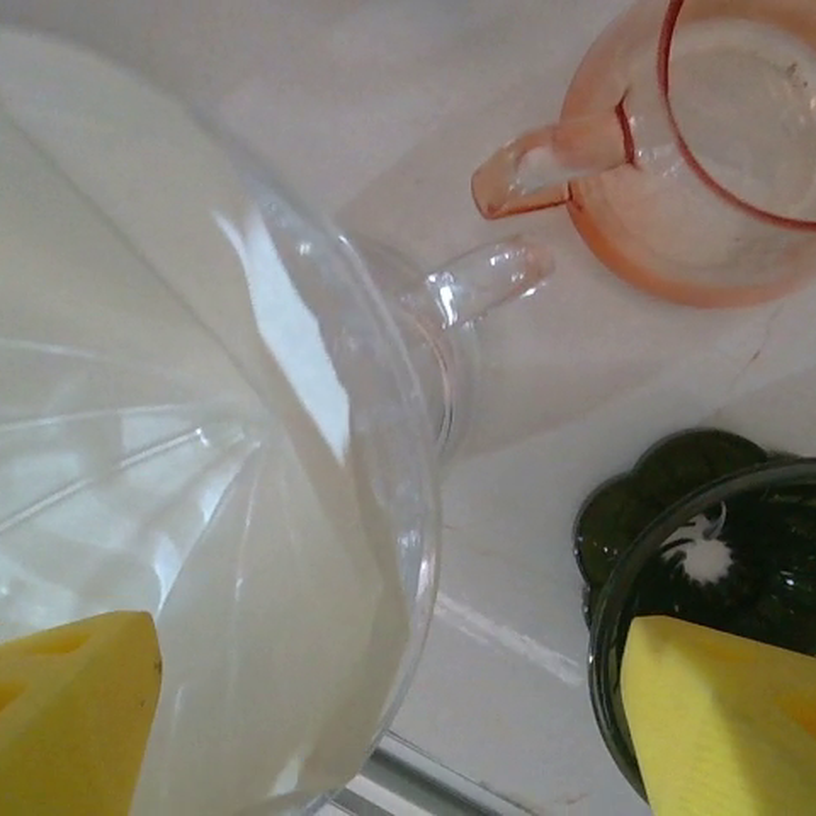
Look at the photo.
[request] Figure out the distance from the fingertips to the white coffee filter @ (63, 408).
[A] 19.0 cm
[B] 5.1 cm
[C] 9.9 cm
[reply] A
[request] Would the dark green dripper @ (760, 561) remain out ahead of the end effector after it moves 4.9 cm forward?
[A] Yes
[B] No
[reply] A
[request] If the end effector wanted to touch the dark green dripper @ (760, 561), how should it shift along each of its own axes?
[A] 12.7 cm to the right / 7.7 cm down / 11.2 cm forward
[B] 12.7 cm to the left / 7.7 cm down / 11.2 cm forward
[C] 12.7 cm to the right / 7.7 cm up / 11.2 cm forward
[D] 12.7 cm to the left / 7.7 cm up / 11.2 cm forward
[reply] A
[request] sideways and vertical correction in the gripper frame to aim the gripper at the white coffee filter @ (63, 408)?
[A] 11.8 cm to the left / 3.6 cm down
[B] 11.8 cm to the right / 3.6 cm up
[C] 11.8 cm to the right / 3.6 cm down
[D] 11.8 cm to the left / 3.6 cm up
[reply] A
